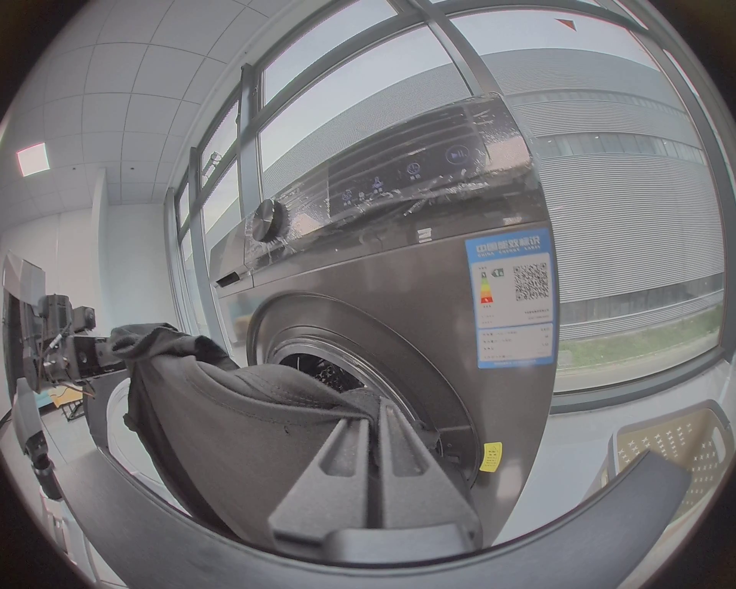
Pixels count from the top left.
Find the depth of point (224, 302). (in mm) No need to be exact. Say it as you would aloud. Three hundred eighty-one millimetres.
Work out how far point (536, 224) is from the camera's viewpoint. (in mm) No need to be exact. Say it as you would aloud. One hundred fourteen millimetres.
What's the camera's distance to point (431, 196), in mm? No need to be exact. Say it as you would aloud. One hundred forty millimetres.
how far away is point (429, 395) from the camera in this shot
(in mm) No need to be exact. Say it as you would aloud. One hundred eighty-nine millimetres.
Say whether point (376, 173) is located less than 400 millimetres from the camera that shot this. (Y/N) Y.
